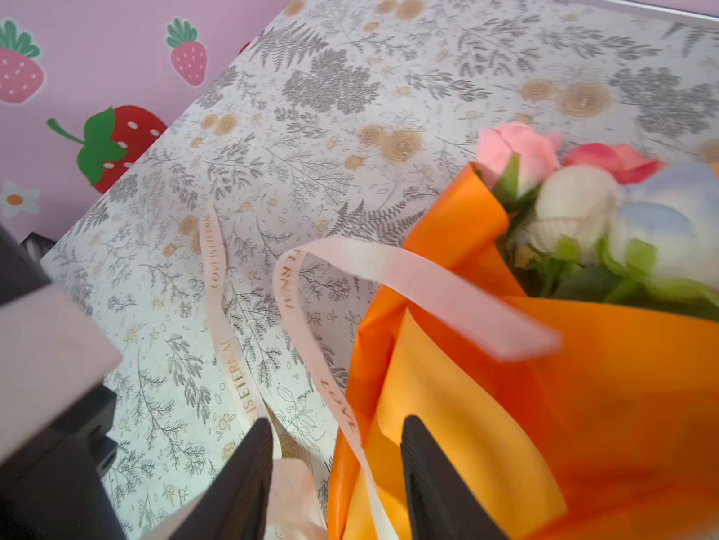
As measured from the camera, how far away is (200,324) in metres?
0.330

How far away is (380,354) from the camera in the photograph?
20.0cm

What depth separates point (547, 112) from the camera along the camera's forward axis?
308mm

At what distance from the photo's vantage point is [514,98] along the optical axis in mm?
324

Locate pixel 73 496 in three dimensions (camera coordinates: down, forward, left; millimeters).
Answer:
(67, 91, 91)

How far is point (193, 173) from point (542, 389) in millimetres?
467

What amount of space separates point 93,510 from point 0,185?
607mm

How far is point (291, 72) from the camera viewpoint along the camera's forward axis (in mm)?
443

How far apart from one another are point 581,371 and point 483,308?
49 millimetres

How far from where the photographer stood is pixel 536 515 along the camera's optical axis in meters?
0.116

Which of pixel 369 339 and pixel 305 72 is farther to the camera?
pixel 305 72

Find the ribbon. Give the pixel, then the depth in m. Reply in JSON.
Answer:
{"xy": [462, 299], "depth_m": 0.178}

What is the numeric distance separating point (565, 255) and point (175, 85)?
63.3 cm

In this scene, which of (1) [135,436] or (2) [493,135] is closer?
(2) [493,135]

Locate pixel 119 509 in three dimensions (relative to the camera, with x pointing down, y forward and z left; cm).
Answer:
(21.8, 28.2, 23.4)

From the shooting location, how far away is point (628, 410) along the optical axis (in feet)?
0.456

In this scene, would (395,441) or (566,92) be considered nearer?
(395,441)

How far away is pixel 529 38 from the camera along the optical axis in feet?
1.131
